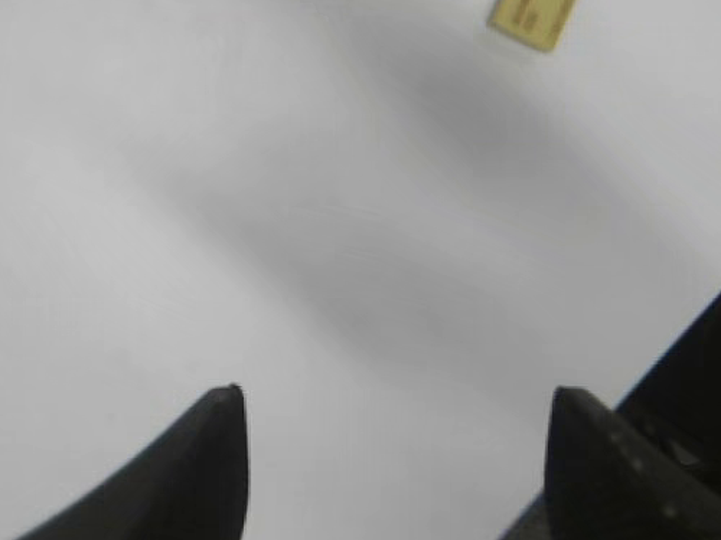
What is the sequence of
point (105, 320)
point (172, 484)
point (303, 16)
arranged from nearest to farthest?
point (172, 484) → point (303, 16) → point (105, 320)

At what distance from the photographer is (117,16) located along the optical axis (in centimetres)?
21.2

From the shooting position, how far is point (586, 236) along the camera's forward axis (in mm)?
241

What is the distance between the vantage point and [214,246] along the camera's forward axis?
0.765 feet

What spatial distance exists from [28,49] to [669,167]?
206mm

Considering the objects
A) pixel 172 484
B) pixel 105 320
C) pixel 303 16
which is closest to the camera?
pixel 172 484

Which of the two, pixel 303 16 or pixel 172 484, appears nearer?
pixel 172 484

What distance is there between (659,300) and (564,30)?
10.0 centimetres

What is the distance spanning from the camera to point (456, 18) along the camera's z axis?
21.9 cm

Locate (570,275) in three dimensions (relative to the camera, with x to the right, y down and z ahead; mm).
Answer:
(73, 2, 245)

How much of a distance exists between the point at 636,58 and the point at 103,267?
185mm

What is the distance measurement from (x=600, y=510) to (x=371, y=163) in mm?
152

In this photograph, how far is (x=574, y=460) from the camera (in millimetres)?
104

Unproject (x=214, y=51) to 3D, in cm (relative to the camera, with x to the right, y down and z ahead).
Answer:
(-4.5, -6.7, 21.6)

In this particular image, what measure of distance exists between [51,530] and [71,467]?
7.47 inches

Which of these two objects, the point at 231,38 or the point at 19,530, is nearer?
the point at 231,38

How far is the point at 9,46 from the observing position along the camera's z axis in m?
0.213

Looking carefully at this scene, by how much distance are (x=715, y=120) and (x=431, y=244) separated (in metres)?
0.103

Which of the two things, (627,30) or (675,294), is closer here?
(627,30)

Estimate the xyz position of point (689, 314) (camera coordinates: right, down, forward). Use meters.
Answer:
(0.117, 0.016, 0.251)

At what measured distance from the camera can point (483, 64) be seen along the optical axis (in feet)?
0.732

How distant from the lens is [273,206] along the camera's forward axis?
9.09 inches

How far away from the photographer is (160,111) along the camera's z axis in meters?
0.220
